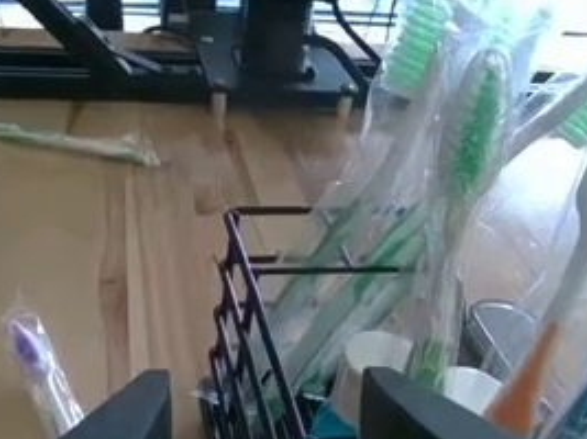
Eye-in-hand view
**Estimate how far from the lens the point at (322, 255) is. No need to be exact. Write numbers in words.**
twenty-four centimetres

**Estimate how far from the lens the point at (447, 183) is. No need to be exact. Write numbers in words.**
sixteen centimetres

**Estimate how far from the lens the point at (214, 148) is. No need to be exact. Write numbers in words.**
fifty-three centimetres

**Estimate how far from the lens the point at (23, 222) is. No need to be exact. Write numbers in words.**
forty-one centimetres

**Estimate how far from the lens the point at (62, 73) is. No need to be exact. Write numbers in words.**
fifty-seven centimetres

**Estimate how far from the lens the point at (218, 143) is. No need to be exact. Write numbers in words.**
fifty-three centimetres

